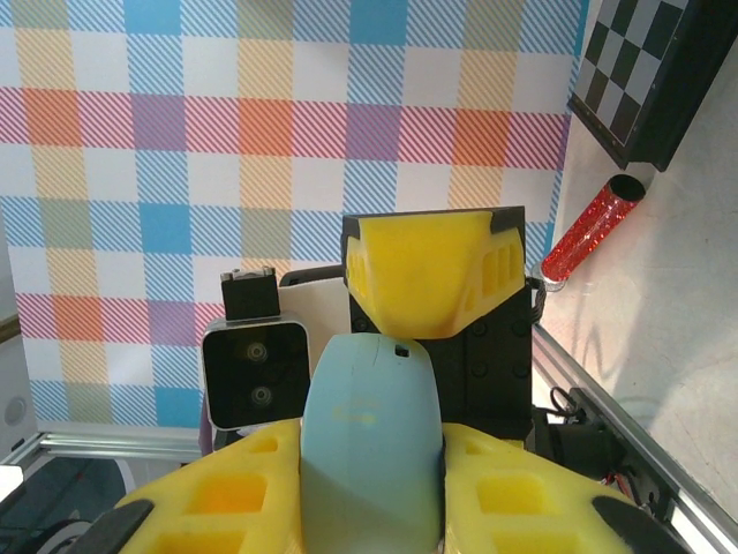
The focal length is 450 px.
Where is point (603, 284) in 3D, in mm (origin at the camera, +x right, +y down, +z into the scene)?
(295, 7, 553)

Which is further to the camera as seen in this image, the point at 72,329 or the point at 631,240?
the point at 72,329

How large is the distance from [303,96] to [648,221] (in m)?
0.52

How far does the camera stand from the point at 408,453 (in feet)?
0.25

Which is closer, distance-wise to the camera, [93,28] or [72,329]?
[93,28]

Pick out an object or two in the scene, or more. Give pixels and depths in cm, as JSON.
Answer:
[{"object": "case", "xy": [371, 439], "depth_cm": 7.7}, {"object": "red glitter tube", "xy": [594, 225], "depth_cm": 52.4}]

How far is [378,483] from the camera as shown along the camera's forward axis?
0.07 m

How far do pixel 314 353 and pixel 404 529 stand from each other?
0.12 metres

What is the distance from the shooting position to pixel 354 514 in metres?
0.07

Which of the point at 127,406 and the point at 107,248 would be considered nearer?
the point at 107,248

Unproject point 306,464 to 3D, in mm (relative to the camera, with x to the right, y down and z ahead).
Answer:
(-10, 31, 77)

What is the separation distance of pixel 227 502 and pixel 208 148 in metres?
0.76

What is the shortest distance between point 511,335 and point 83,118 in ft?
2.68

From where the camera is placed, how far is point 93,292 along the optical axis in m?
0.82

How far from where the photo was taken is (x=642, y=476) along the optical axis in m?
0.45

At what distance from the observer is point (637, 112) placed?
431mm

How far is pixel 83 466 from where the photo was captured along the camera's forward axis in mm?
3063

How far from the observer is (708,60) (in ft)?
1.25
